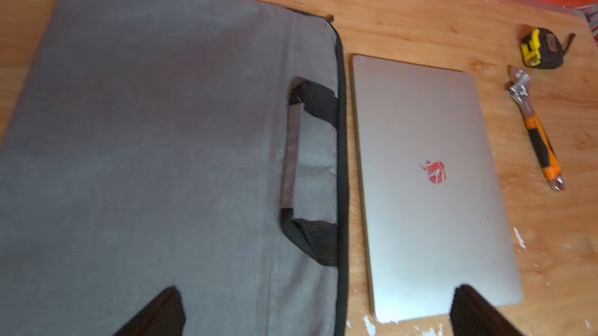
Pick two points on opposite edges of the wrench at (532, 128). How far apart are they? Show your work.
Physical size: about 20.3 cm
Opposite edges: (512, 67), (553, 188)
Size in pixels = sqrt((553 - 512)^2 + (188 - 67)^2) = 128 px
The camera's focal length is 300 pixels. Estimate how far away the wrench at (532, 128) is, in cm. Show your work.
Depth = focal length * physical size / size in pixels = 300 * 20.3 / 128 = 47.6 cm
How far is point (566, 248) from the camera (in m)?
0.440
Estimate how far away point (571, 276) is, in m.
0.427
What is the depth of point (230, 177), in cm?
28.4
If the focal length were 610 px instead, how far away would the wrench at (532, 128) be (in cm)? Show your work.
Depth = focal length * physical size / size in pixels = 610 * 20.3 / 128 = 96.7 cm
